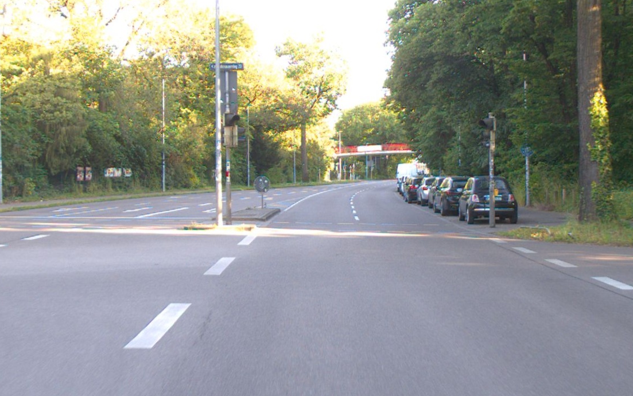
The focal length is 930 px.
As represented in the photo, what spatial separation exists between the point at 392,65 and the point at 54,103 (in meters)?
19.3

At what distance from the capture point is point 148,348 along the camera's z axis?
327 inches

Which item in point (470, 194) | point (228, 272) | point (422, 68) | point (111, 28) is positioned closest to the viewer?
point (228, 272)

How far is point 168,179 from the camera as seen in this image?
248 feet

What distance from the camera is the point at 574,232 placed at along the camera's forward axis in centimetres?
2198

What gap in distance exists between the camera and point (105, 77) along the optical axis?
57.2m

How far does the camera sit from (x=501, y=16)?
3515 centimetres

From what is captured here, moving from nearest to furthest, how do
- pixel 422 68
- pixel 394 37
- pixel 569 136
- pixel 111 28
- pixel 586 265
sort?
pixel 586 265
pixel 569 136
pixel 394 37
pixel 422 68
pixel 111 28

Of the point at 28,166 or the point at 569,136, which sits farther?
the point at 28,166

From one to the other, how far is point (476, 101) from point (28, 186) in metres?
25.0

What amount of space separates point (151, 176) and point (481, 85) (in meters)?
30.0

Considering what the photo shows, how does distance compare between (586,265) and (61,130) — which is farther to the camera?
(61,130)

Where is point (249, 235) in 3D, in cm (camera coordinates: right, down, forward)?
(-163, 87, 2261)

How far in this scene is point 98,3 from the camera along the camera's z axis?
220 feet

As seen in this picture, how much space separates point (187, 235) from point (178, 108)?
5704 centimetres

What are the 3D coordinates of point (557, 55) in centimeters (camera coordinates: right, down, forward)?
(884, -497, 3370)

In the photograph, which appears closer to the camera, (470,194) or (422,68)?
(470,194)

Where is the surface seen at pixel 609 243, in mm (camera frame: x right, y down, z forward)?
(6601, 963, 20755)

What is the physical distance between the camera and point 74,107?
5215 cm

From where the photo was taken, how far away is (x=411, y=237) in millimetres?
22248

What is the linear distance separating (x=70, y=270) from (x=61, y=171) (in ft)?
138

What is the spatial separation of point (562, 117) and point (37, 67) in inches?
1177

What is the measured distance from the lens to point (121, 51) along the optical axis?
220 feet
